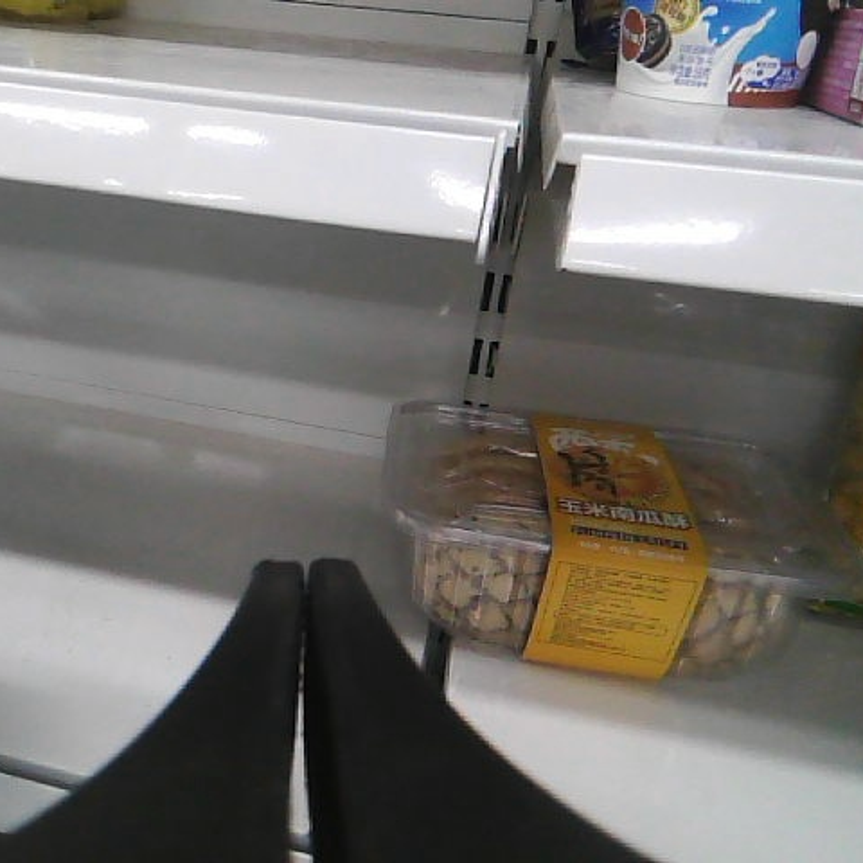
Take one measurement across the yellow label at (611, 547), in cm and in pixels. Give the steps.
Actual size: about 7.4 cm
Endpoints: (553, 545), (706, 551)
Apparent size = sqrt((706 - 553)^2 + (551 - 545)^2) = 153 px
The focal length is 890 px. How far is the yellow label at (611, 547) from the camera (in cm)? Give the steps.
Depth = focal length * actual size / apparent size = 890 * 7.4 / 153 = 43.0 cm
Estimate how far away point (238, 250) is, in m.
0.655
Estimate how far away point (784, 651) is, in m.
0.512
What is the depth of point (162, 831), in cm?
6.1
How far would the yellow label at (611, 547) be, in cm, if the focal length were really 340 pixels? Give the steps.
Depth = focal length * actual size / apparent size = 340 * 7.4 / 153 = 16.4 cm
